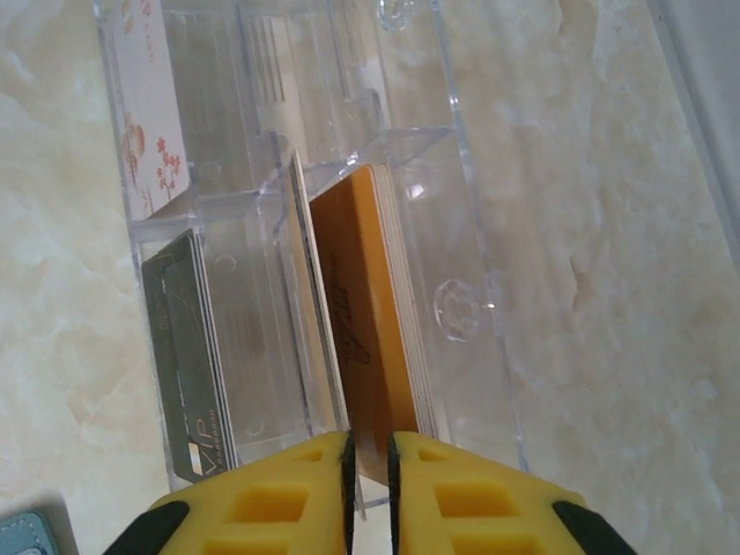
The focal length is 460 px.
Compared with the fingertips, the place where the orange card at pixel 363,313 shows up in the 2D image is higher.
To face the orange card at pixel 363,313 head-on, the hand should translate 0.2 cm left and 1.7 cm up.
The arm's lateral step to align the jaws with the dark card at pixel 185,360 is 6.4 cm left.
